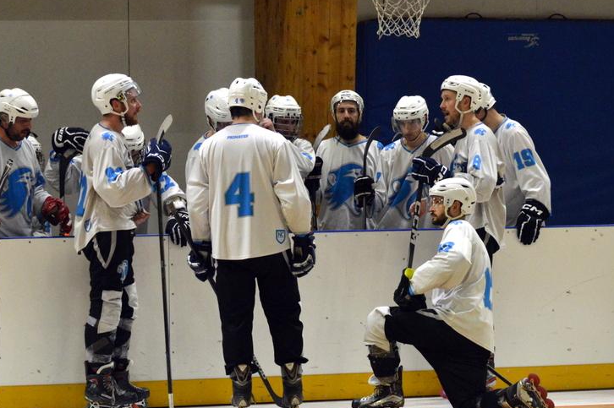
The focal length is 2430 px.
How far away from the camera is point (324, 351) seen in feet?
43.1

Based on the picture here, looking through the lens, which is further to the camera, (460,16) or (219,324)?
(460,16)

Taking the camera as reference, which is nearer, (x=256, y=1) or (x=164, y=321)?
(x=164, y=321)

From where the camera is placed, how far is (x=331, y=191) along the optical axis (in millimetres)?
15212

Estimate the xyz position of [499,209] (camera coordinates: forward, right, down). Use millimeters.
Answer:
(13241, 1048, 32)

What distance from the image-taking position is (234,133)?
11.6 m

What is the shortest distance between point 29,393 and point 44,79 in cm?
774

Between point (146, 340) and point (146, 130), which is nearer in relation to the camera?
point (146, 340)

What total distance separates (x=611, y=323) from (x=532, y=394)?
322 centimetres

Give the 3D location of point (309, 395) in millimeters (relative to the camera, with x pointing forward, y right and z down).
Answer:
(13139, 11, 1038)

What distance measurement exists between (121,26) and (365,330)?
894 centimetres

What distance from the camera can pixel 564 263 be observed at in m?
13.7

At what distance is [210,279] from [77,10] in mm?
8202

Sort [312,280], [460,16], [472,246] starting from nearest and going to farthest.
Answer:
1. [472,246]
2. [312,280]
3. [460,16]

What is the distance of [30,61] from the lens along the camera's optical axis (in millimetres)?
19941

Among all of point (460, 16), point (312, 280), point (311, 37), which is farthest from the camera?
point (460, 16)

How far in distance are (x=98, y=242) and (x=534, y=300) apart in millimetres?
2764

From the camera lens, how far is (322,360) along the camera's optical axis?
13.1 meters

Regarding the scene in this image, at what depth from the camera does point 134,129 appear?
12552 millimetres

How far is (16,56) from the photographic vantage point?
1990 centimetres

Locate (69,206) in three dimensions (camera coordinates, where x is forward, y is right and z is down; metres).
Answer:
(19.66, -1.92, 0.02)

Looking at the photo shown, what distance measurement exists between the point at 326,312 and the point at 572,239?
62.3 inches

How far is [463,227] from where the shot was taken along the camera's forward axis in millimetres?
11228
